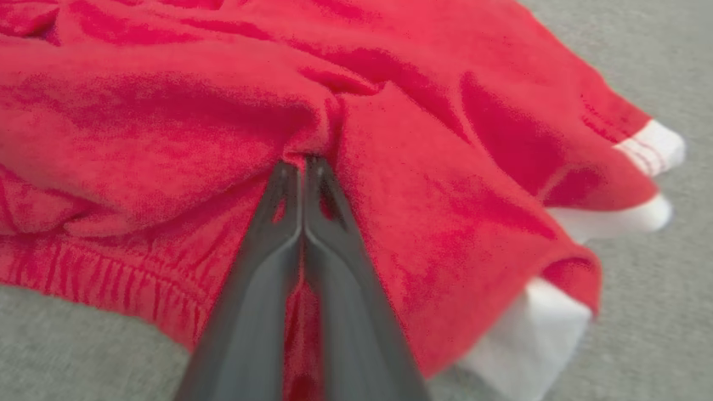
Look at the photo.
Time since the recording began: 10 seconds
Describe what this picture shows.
A dark two-fingered gripper is pinching a crumpled red garment with white trim that lies on a grey surface.
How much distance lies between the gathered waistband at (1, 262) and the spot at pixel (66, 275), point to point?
2.2 cm
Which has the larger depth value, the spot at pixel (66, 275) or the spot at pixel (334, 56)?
the spot at pixel (334, 56)
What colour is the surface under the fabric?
The surface is grey.
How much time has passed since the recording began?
10 seconds
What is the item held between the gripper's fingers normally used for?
It is a piece of clothing, so it is normally worn on the body.
